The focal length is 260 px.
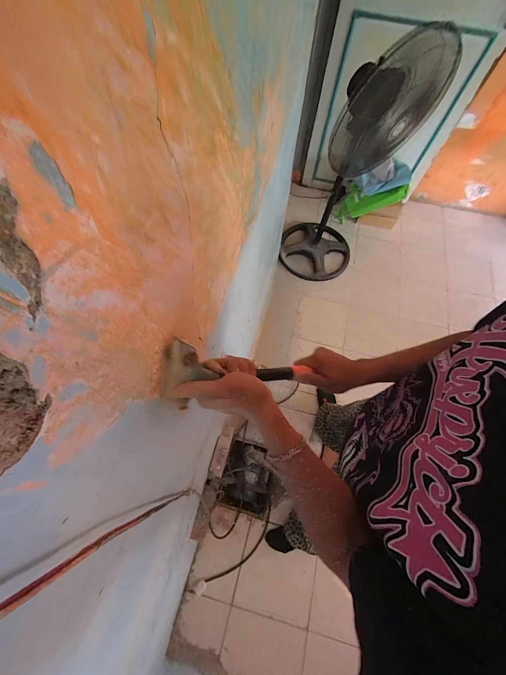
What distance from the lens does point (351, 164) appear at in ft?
4.240

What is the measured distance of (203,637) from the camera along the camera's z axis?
1.022 metres

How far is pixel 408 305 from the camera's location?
70.10 inches

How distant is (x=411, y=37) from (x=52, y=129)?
121.6 centimetres

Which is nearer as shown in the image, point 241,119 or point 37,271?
point 37,271

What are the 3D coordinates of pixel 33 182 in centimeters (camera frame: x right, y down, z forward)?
(-8.3, -5.9, 9.9)

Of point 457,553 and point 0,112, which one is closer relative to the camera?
point 0,112

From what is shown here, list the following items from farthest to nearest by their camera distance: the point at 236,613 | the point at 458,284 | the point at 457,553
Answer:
the point at 458,284 > the point at 236,613 > the point at 457,553

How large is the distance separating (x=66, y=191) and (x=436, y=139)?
2.283m

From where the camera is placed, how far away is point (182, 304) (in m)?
0.288

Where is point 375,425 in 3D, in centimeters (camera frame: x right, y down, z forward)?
(19.7, 14.2, 42.1)

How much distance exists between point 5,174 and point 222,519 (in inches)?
54.68

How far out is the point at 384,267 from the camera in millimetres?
1878

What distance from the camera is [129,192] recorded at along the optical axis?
0.152 m

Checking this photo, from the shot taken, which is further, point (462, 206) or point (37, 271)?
point (462, 206)

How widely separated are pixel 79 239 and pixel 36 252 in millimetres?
24

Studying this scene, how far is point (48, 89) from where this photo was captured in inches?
3.78

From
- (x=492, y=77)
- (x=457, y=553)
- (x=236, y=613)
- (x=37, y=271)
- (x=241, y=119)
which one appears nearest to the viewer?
(x=37, y=271)

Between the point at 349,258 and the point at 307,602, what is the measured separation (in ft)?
6.229

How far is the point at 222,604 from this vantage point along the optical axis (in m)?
1.058

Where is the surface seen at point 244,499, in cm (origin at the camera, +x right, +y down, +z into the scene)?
(-3.9, 74.6, 120.6)

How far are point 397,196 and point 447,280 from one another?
68.4 cm

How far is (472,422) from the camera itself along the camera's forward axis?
0.233 metres
